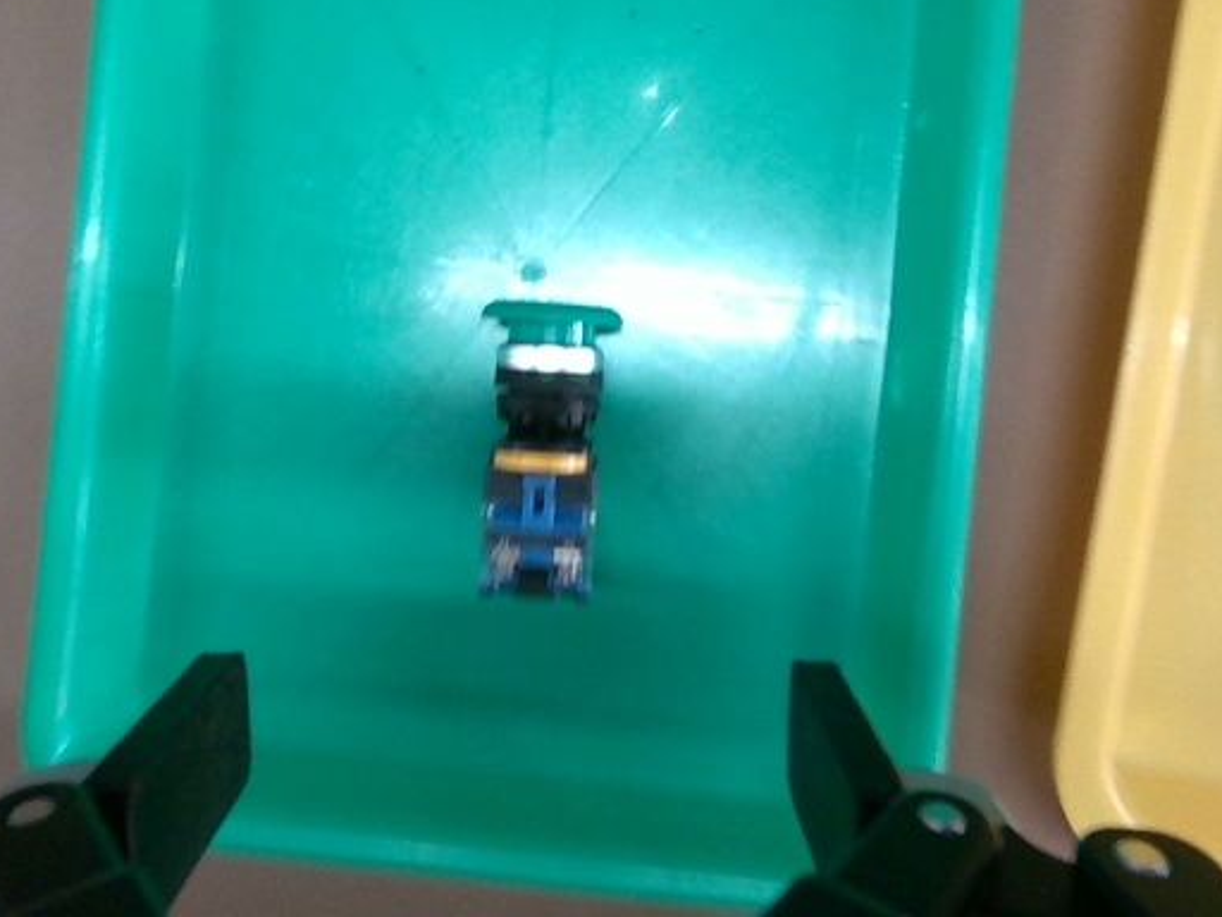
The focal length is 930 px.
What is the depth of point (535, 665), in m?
0.273
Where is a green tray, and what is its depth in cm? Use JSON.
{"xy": [643, 44], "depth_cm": 27.4}
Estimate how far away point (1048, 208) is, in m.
0.270
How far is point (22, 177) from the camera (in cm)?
27.8
